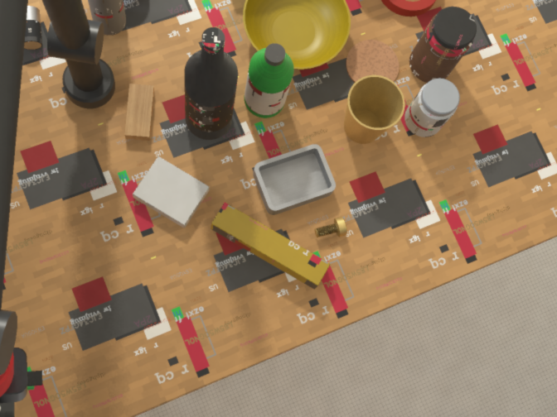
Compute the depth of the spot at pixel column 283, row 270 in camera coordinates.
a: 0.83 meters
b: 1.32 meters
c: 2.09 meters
b
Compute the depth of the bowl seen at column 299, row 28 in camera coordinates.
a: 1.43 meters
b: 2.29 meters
a
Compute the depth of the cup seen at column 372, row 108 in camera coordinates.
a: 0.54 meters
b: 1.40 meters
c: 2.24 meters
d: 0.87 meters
b
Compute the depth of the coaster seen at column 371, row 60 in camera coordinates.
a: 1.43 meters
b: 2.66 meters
a
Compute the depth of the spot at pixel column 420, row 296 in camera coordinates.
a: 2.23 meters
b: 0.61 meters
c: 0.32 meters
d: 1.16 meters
a
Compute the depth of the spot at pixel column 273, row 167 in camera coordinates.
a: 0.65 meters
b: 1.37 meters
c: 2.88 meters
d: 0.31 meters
b
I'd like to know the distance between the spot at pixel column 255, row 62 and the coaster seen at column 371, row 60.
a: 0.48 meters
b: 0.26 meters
b
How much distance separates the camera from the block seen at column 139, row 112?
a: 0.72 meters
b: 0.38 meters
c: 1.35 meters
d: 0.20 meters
c
